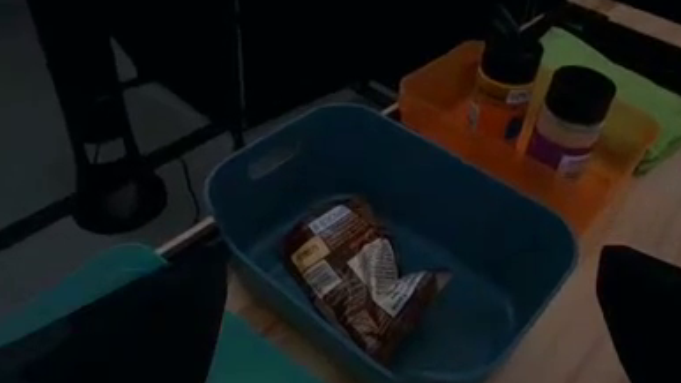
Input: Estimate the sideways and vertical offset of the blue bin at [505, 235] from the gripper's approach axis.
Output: right by 3.1 inches, then down by 4.3 inches
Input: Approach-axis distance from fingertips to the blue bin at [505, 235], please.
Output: about 9.6 inches
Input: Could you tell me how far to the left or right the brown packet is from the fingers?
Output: left by 0.7 inches
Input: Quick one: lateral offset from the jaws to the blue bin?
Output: right by 3.1 inches
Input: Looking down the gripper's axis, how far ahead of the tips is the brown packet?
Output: about 9.0 inches
